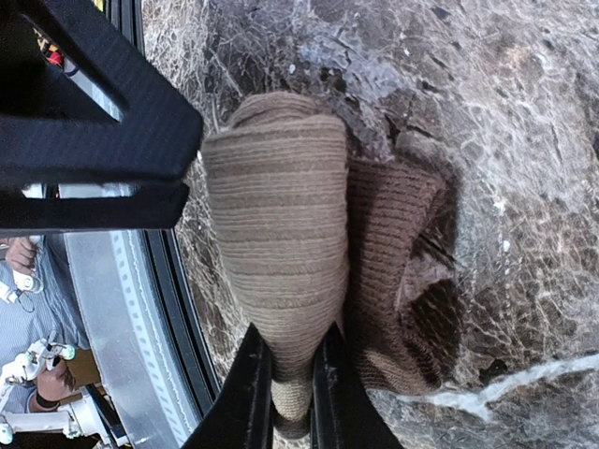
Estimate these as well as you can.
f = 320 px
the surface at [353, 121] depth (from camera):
85 mm
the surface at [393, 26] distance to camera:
71 mm
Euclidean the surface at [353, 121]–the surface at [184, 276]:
124 mm
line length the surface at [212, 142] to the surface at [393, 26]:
56 mm
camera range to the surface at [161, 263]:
186 mm
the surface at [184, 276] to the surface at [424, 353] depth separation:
88 mm
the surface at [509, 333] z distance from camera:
62 mm
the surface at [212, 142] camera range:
67 mm
